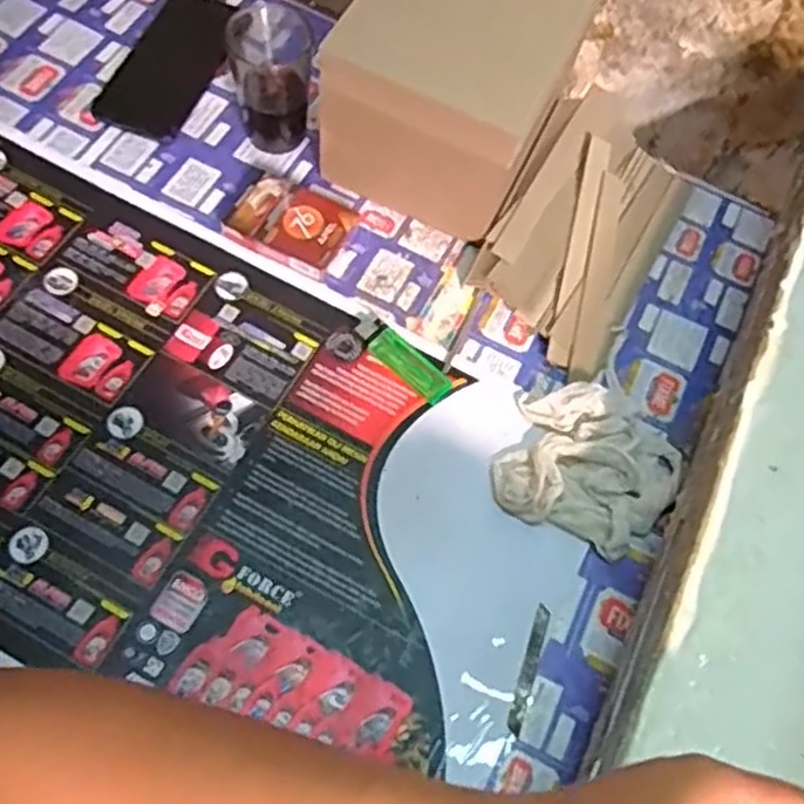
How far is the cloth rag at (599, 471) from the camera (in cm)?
54.3
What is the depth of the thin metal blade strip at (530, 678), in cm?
49.0
